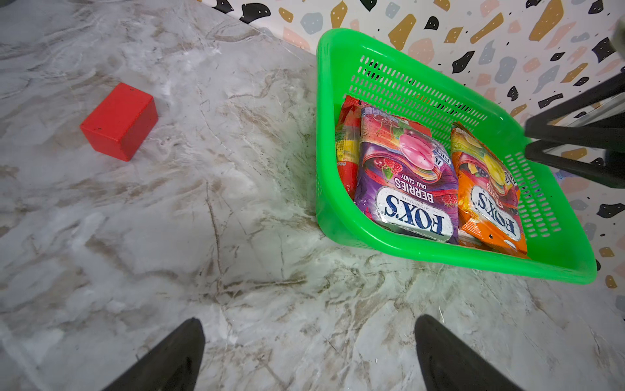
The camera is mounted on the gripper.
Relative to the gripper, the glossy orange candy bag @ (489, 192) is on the right.
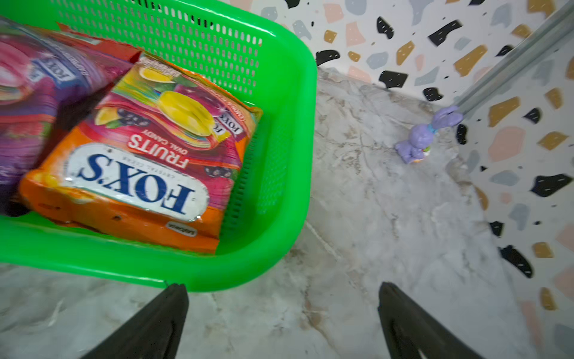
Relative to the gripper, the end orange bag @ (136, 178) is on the left.
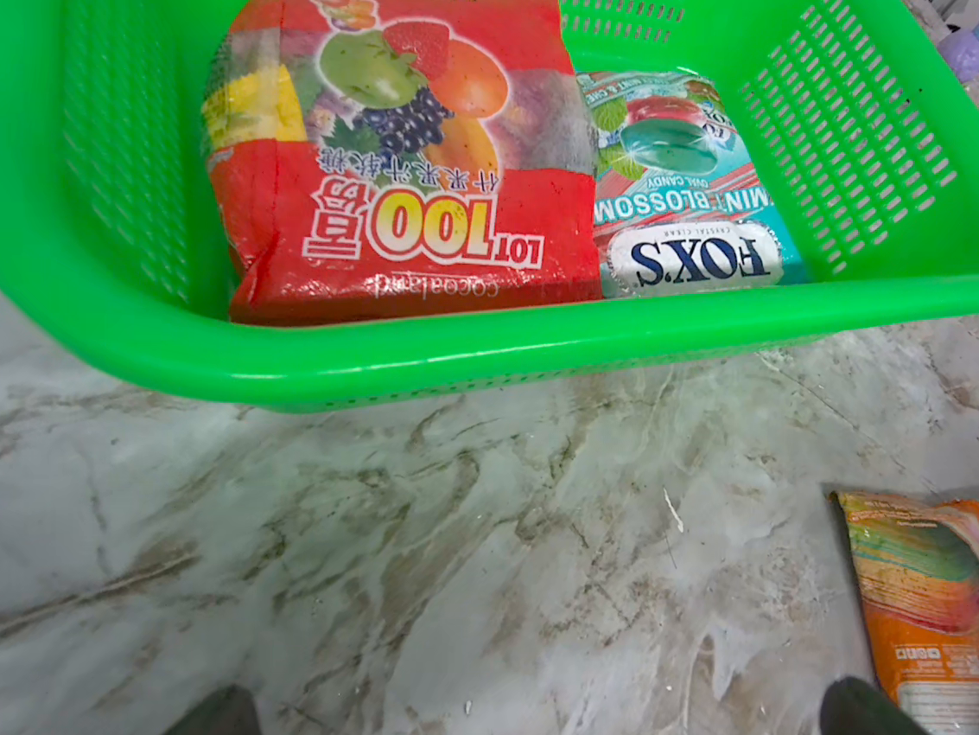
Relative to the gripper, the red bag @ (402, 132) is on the left.
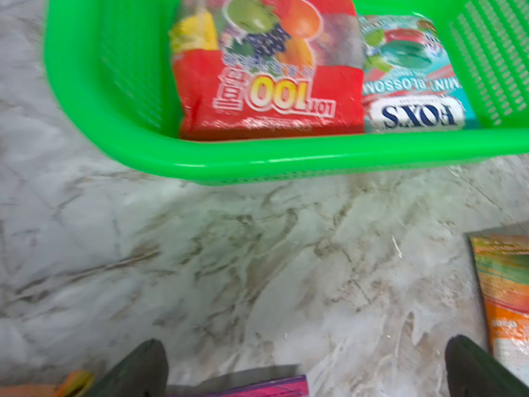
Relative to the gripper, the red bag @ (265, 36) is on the left.
